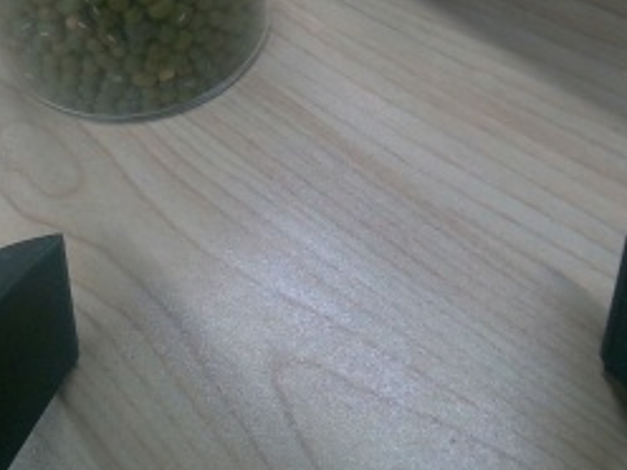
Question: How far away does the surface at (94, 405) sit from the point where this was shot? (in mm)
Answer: It's roughly 86 mm from the lens.

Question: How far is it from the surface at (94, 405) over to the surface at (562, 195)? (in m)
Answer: The distance is about 0.090 m.

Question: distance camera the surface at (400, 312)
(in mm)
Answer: The depth is 94 mm.

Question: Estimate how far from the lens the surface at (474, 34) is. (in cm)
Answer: Roughly 12.2 cm from the viewpoint.

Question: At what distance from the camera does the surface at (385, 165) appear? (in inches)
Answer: Depth: 4.2 in.

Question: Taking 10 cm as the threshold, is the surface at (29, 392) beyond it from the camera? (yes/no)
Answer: No.

